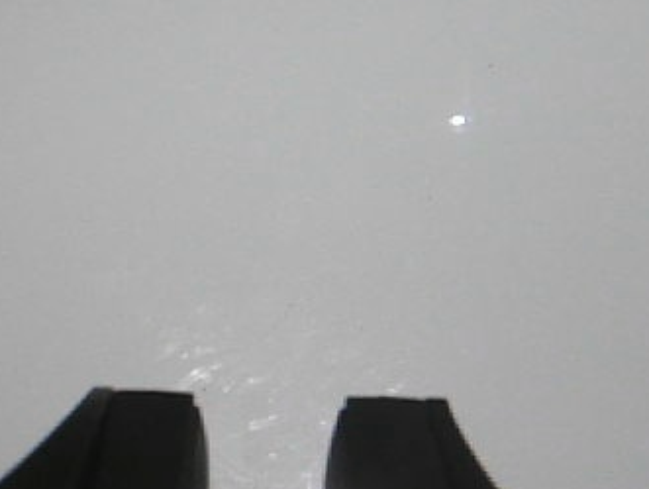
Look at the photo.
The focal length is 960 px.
the spot at pixel (410,103) depth ... 64.4 centimeters.
the spot at pixel (340,389) distance to camera ... 47.9 centimeters.
the spot at pixel (644,10) z-depth ... 69.1 centimeters.
